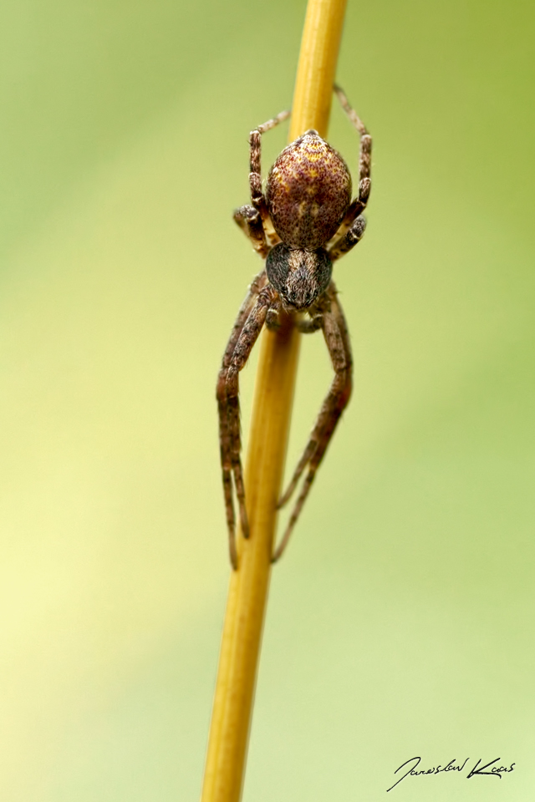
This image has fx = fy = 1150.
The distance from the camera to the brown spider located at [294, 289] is 3.9 cm.
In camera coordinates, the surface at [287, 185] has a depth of 3.9 cm.
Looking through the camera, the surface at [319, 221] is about 3.9 cm away.
